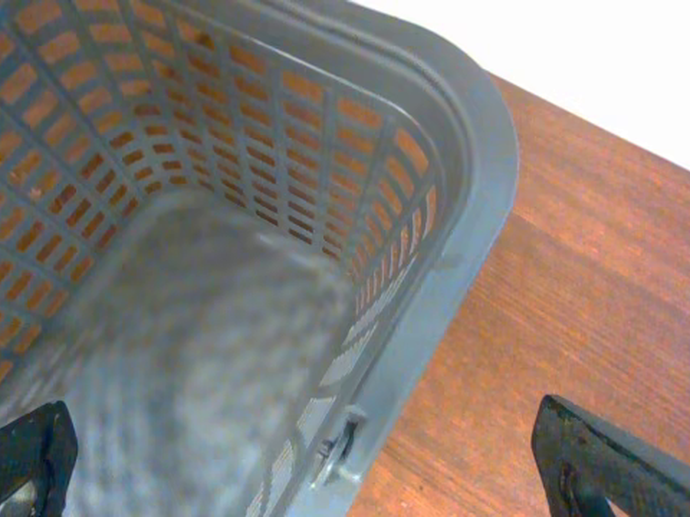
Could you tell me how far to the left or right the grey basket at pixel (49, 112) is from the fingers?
Lining my fingers up with the grey basket takes a sideways move of 17.9 cm to the left.
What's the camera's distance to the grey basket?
Judging by eye, the grey basket is 32.0 cm from the camera.
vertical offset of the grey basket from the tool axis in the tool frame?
The vertical component of the grey basket's offset from the gripper axis, in the wrist image, is 2.3 cm up.
